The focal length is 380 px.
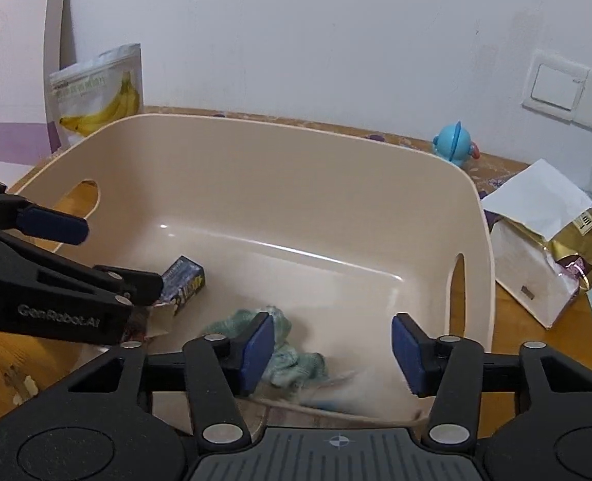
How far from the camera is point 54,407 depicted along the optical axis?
0.059 meters

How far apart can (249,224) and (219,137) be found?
0.086m

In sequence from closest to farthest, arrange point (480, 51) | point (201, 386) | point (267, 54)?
point (201, 386) < point (480, 51) < point (267, 54)

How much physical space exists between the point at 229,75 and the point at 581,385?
1.979ft

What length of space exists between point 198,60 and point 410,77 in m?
0.332

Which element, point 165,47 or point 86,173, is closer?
point 86,173

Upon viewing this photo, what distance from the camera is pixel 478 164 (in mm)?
494

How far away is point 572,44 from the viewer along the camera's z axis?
376mm

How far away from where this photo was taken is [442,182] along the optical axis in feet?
0.848

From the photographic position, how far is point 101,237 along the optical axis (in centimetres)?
31.3

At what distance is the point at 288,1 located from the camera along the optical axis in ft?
1.526

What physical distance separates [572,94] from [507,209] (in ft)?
0.970

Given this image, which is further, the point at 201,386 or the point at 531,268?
the point at 531,268

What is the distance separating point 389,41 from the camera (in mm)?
466

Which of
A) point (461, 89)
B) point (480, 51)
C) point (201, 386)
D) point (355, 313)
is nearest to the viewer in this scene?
point (201, 386)

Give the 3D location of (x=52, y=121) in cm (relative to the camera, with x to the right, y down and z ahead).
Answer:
(-47.5, -22.1, 60.3)

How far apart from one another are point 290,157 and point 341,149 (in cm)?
4.2

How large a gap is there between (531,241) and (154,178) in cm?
34.4

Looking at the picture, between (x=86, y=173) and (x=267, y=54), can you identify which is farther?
(x=267, y=54)

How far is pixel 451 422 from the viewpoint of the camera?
0.193ft

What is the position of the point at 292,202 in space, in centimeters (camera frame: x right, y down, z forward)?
(-0.3, -3.2, 32.3)

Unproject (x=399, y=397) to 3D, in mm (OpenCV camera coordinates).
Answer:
(68, 107, 238)

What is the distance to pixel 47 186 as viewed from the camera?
24.5 centimetres
